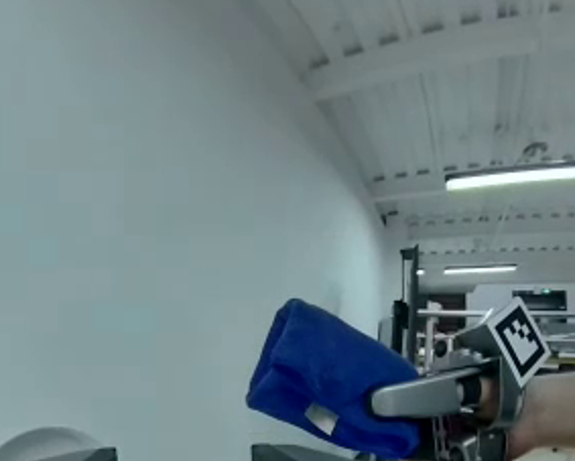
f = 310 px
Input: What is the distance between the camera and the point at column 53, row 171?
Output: Close to 17 inches.
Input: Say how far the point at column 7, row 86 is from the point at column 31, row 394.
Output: The distance is about 21 inches.
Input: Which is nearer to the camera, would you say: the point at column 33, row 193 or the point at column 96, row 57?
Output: The point at column 33, row 193 is in front.
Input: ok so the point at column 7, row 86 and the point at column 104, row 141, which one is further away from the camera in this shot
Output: The point at column 104, row 141 sits farther back.
